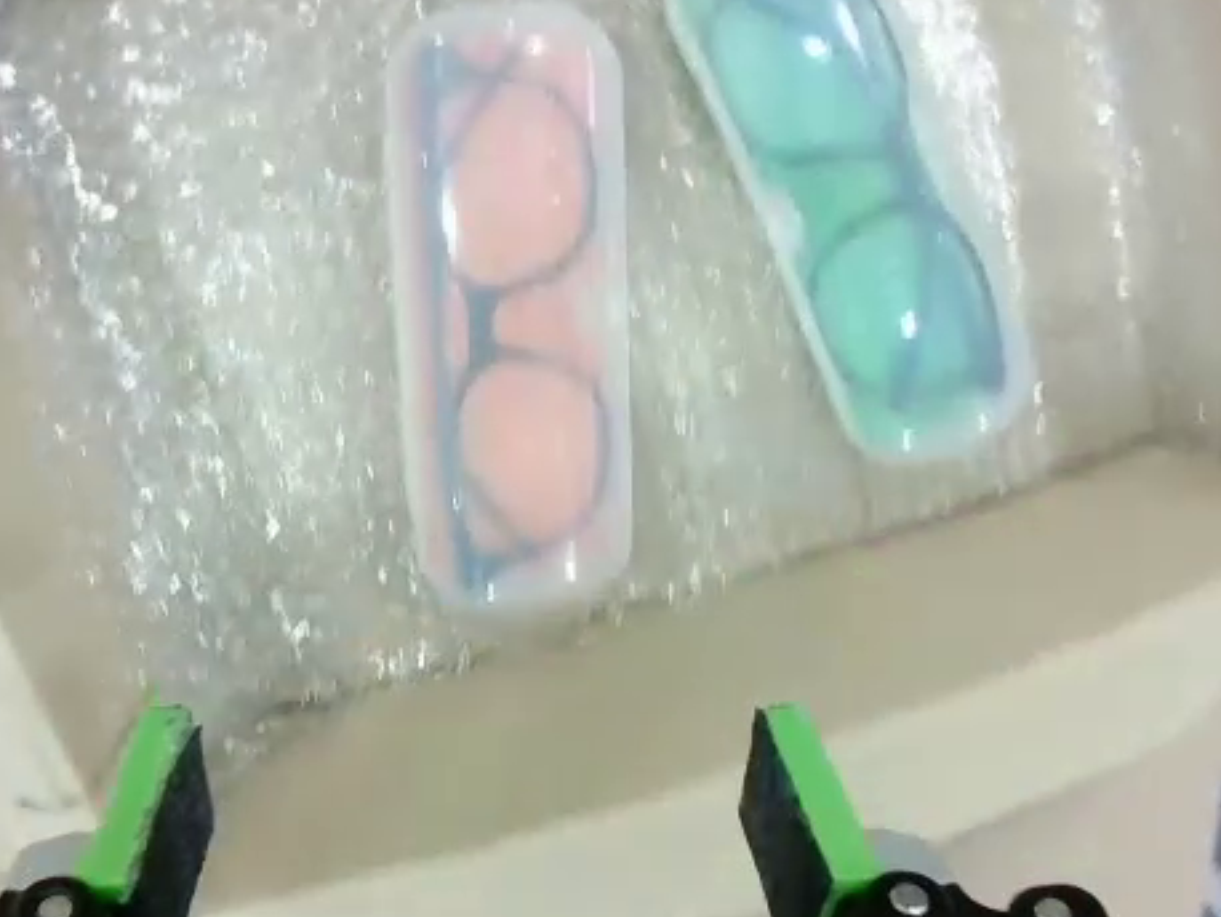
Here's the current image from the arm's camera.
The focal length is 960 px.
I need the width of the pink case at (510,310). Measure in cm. Close to 6.5 centimeters.
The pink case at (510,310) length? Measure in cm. Best guess, 17.9 centimeters.
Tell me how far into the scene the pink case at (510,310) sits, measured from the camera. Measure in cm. Estimated at 27.0 centimeters.
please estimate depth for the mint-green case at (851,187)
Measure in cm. It's roughly 24.3 centimeters from the lens.
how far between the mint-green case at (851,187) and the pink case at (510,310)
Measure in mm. Approximately 101 millimeters.
